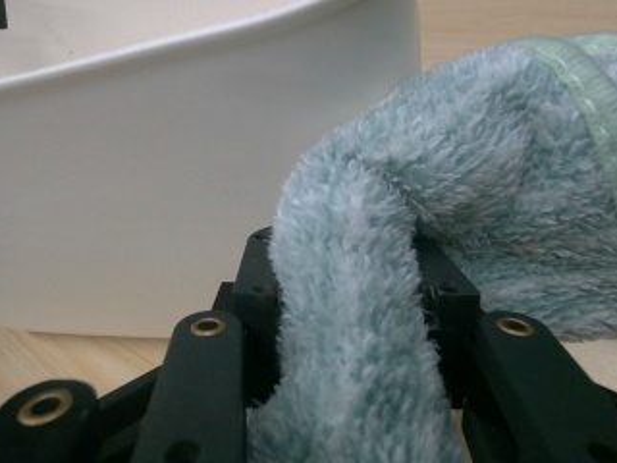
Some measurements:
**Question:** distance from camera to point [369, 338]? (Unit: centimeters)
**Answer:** About 6.5 centimeters.

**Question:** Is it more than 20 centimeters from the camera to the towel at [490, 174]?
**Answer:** No.

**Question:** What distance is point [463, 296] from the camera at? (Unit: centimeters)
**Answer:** About 7.2 centimeters.

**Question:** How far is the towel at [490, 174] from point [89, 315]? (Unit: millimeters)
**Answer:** About 196 millimeters.

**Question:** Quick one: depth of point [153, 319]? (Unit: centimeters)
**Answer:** About 19.5 centimeters.

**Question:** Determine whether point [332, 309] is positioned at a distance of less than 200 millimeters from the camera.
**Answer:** Yes.

